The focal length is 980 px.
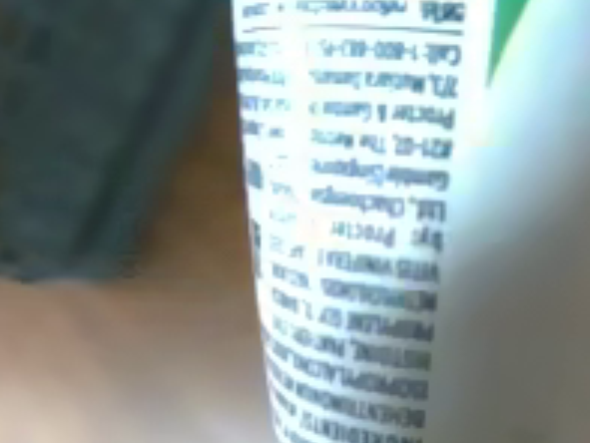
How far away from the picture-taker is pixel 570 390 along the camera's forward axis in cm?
5.6

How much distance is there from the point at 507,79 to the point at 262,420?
50.3cm

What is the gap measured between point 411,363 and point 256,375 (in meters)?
0.510

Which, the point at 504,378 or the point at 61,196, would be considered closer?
the point at 504,378

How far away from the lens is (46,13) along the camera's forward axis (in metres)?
0.643

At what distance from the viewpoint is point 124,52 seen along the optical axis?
26.73 inches

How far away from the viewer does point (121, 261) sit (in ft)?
2.374

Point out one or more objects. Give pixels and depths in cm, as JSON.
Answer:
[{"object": "tube", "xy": [435, 154], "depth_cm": 5.2}]

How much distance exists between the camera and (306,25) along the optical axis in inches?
2.10

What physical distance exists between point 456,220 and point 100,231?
2.208 feet

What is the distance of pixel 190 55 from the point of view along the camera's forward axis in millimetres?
706

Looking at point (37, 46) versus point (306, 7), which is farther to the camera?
point (37, 46)

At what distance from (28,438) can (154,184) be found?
213 millimetres

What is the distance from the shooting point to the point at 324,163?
0.054 m

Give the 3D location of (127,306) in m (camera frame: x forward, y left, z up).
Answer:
(0.698, 0.116, -0.061)

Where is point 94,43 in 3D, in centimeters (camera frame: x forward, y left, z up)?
(66.6, 12.9, 11.5)

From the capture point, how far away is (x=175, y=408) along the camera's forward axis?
0.607 metres

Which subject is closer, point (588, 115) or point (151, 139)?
point (588, 115)
